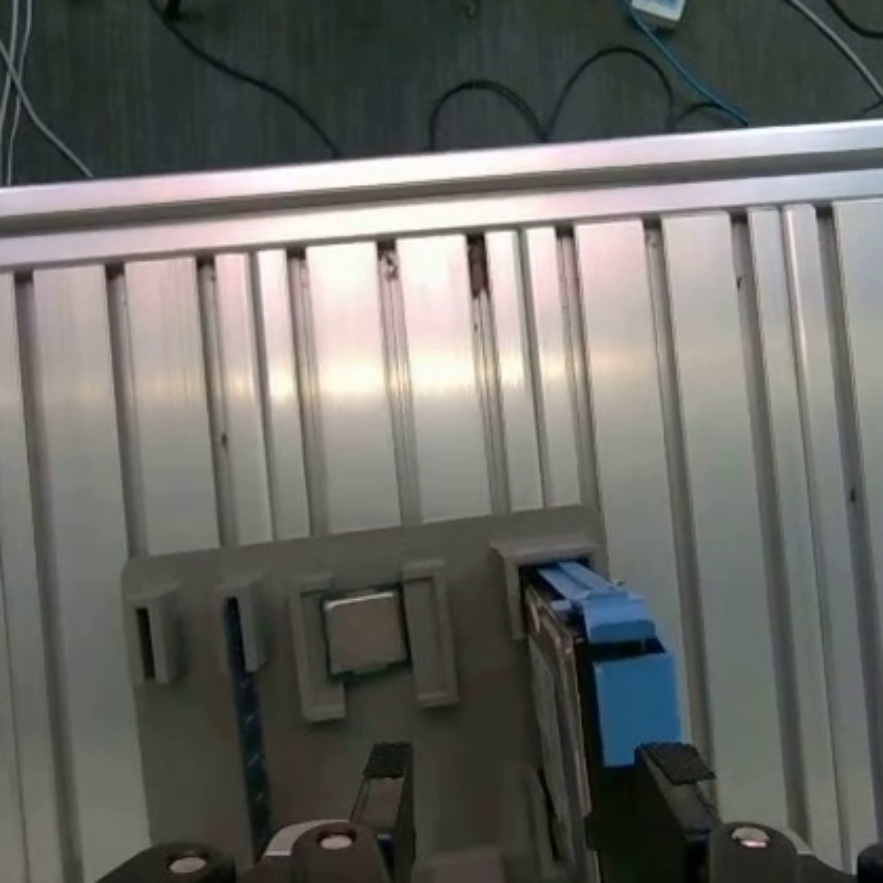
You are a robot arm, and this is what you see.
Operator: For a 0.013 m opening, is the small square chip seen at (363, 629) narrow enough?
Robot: nope
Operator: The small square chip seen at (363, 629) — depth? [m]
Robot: roughly 0.348 m
